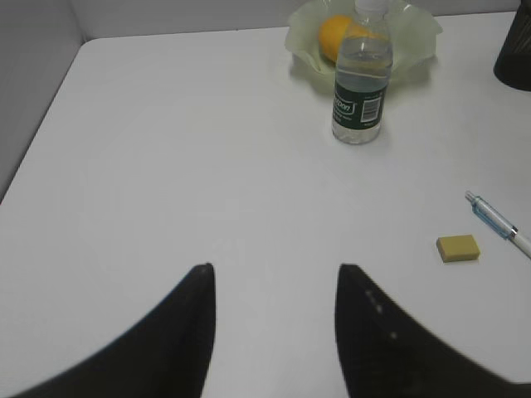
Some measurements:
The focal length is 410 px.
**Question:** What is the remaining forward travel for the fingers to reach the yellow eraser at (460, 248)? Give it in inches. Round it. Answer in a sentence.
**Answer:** Projected onto the approach axis, the distance from the fingertips to the yellow eraser at (460, 248) comes to 9 in.

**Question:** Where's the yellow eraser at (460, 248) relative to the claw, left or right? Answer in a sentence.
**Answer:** With the gripper as reference, the yellow eraser at (460, 248) sits to the right.

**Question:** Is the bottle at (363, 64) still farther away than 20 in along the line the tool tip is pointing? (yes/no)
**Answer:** no

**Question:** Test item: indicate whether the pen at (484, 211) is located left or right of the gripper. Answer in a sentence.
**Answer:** To line up with the pen at (484, 211), the gripper must shift right.

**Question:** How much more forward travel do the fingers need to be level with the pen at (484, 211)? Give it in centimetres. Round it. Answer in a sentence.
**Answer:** Looking down the gripper's axis, the fingertips are behind the pen at (484, 211) by 28 cm.

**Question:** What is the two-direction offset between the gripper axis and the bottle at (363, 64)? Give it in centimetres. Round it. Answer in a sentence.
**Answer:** The in-plane displacement from the gripper axis to the bottle at (363, 64) amounts to 10 cm to the right and 4 cm up.

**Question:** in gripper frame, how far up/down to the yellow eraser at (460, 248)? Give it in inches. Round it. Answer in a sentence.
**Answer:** For the arm to point straight at the yellow eraser at (460, 248), its up/down shift in the gripper's frame is 5 in down.

